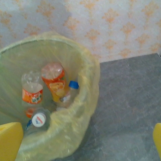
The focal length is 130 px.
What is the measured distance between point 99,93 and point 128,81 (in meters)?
0.134

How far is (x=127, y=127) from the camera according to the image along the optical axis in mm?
439

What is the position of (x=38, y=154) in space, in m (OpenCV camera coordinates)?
(-0.066, 0.118, 0.212)

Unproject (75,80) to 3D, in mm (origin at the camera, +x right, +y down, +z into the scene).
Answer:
(-16, 0, 400)

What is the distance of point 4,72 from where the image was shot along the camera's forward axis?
34.7 cm

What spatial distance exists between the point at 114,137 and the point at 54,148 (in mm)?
272

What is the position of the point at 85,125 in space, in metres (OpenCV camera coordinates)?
(0.007, 0.065, 0.192)

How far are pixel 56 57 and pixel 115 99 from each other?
0.287 meters

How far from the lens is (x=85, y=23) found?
0.475 metres

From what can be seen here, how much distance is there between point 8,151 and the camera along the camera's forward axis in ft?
0.269

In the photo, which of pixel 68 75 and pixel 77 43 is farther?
pixel 68 75

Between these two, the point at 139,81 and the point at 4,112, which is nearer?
the point at 4,112

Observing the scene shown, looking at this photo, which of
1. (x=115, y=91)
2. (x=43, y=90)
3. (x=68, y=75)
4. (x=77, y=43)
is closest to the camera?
(x=77, y=43)

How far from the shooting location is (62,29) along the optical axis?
48.8 centimetres

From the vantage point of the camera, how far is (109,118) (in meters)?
0.467

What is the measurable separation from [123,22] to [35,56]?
343 mm

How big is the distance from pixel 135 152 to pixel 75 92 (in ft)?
0.848

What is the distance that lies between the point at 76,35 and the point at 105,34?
11.8cm

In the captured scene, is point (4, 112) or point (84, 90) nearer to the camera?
point (84, 90)

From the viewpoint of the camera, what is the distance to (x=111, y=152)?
403 mm

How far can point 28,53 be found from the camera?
0.357 metres

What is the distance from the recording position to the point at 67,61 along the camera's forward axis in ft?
1.126

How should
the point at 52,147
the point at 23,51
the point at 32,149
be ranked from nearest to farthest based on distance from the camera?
the point at 32,149, the point at 52,147, the point at 23,51
